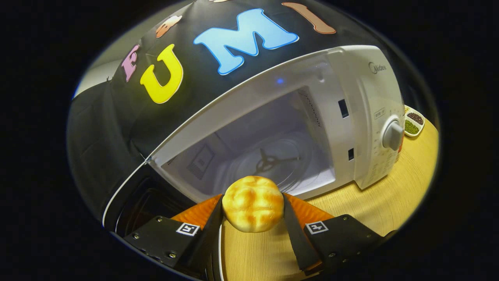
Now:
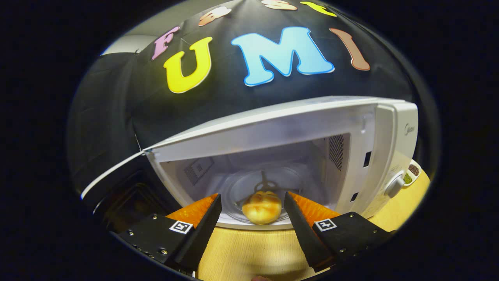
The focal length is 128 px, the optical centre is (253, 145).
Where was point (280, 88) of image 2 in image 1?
[253, 67]
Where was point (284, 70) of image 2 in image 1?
[251, 51]
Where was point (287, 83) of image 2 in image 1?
[258, 61]
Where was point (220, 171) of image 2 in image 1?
[223, 160]
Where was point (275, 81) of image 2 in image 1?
[247, 63]
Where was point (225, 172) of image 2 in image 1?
[228, 160]
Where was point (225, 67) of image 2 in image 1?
[197, 65]
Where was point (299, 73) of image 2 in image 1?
[267, 50]
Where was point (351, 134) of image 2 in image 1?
[309, 86]
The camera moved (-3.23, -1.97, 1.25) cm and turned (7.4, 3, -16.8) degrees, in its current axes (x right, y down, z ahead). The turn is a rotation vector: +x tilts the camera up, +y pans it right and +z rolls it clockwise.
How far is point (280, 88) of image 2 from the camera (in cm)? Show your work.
In image 1: (253, 67)
Lens distortion: too large to triangulate
Depth by eye ≈ 41.1 cm
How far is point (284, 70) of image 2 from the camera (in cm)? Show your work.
In image 1: (251, 51)
Lens distortion: too large to triangulate
Depth by eye ≈ 37.8 cm
